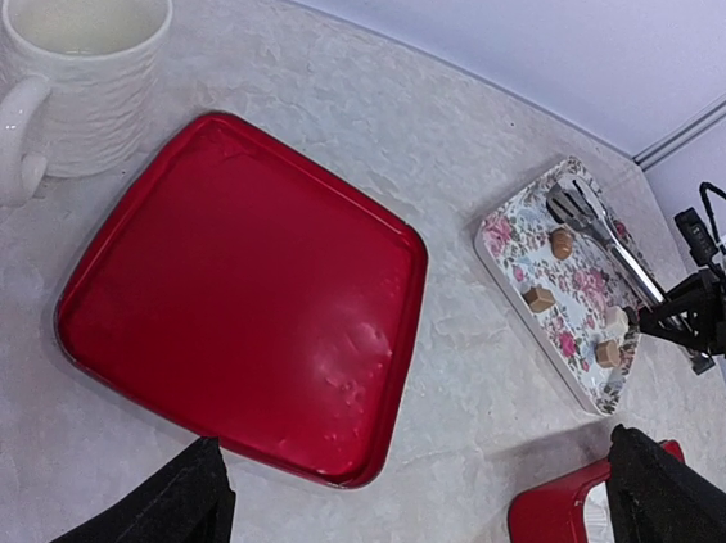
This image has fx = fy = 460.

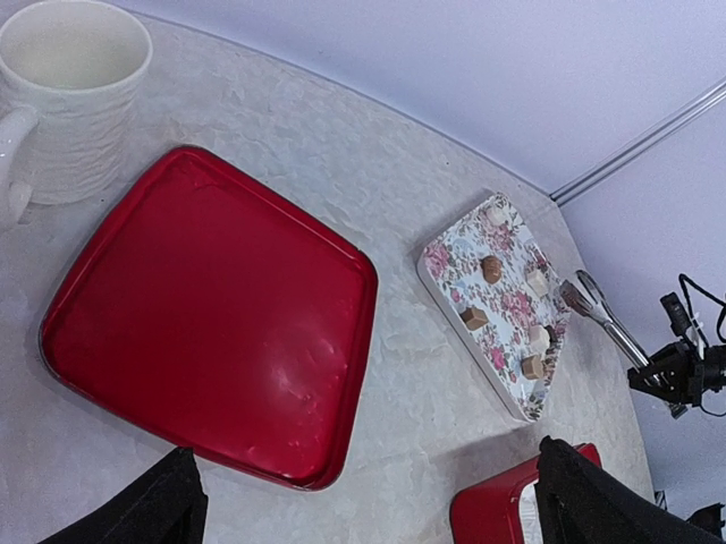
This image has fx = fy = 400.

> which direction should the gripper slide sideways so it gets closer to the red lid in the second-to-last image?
left
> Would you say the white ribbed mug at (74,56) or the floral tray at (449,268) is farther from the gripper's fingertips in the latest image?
floral tray
